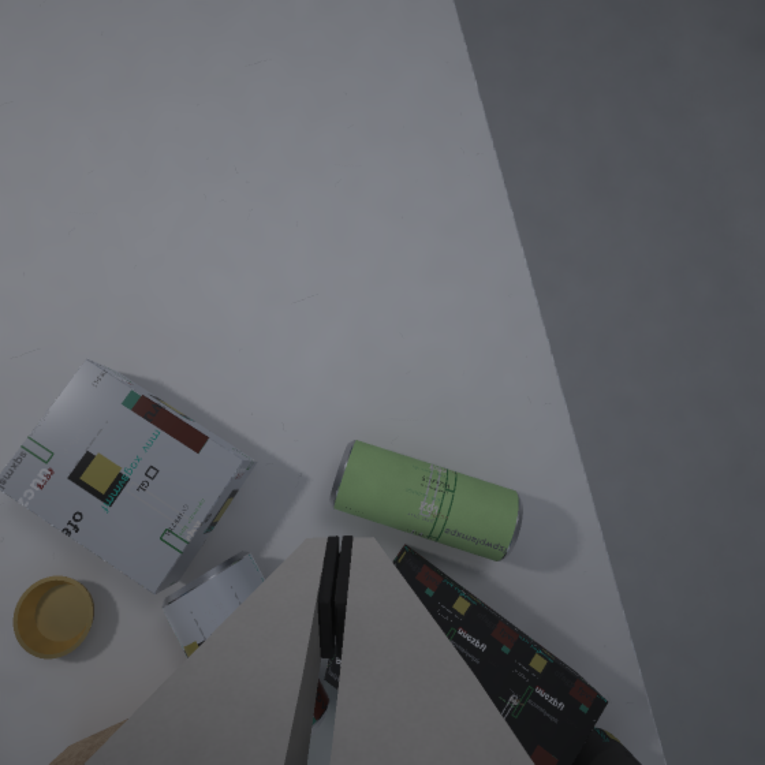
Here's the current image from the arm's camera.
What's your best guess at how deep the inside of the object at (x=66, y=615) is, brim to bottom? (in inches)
0.5
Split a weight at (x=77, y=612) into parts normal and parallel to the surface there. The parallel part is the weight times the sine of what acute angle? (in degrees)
0
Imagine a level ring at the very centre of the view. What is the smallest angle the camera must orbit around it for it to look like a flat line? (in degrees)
80
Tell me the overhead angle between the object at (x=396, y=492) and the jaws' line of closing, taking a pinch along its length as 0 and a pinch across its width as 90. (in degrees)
18
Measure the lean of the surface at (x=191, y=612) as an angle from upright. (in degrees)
77
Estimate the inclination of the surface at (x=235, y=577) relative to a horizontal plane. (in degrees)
47
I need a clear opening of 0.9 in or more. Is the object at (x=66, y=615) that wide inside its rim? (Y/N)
Y
